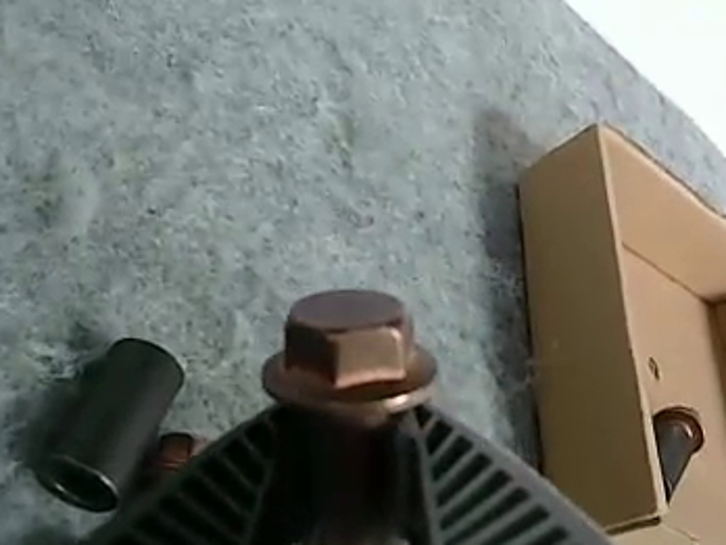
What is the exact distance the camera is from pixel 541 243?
335 millimetres

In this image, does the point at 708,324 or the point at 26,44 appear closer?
the point at 26,44

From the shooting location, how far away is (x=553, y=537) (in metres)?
0.097

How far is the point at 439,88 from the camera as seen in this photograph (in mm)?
345

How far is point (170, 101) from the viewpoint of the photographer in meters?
0.247

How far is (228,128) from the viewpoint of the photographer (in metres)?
0.258

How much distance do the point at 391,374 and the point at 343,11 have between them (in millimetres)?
234

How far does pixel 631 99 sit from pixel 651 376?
6.40 inches

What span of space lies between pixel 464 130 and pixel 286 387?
0.818 feet

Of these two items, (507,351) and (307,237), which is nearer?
(307,237)

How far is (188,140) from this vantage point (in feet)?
0.807

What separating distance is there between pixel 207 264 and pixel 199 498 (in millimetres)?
130

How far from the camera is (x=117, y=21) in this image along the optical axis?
24.5 cm

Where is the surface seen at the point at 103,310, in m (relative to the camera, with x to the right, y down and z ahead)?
(-0.058, 0.008, 0.208)

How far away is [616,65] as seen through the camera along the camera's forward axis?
473 mm

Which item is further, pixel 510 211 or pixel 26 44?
pixel 510 211

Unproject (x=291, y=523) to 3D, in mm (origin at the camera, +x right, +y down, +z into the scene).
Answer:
(-9, 32, 118)

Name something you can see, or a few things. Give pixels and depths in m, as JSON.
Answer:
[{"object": "copper bolt", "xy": [351, 358], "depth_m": 0.108}]
